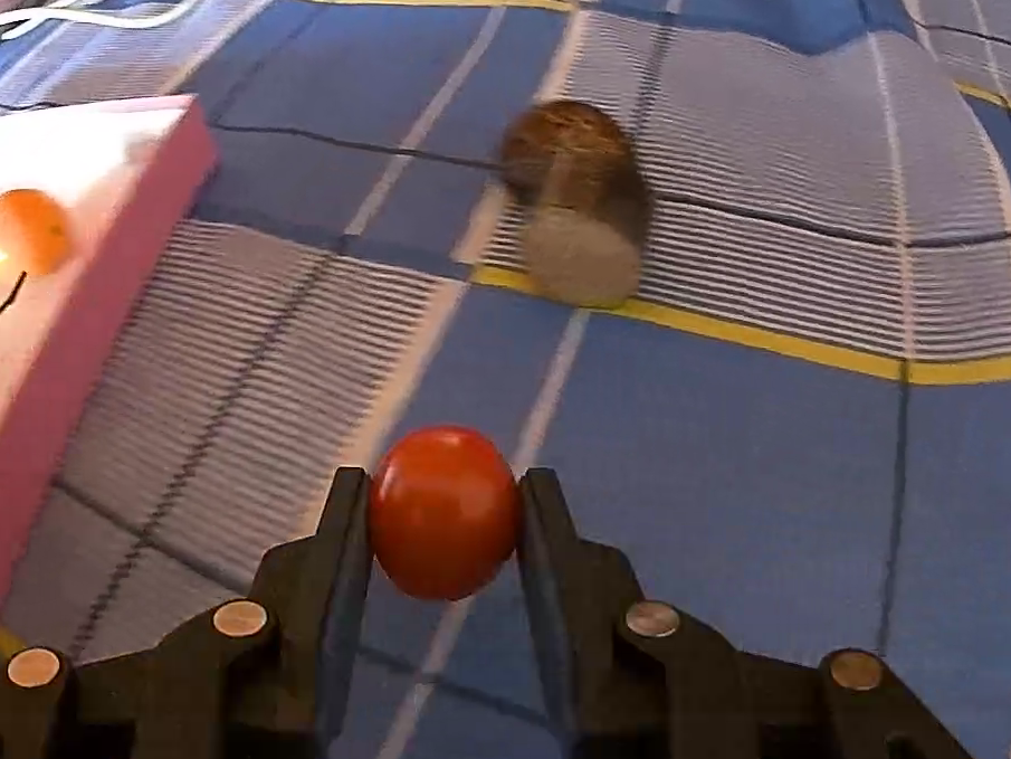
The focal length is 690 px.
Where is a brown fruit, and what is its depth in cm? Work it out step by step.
Pixel: (576, 196)
Opposite edges: (521, 219), (647, 187)
Span in the image = √((647 − 521)² + (219 − 187)²) = 130 px
Physical span ≈ 3.4 cm
Depth = focal length × physical span ÷ span in the image = 690 × 3.4 ÷ 130 = 18.0 cm
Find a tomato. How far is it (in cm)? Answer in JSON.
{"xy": [442, 511], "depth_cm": 10.6}
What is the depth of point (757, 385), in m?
0.160
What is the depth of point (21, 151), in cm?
26.5
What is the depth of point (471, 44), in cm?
27.9
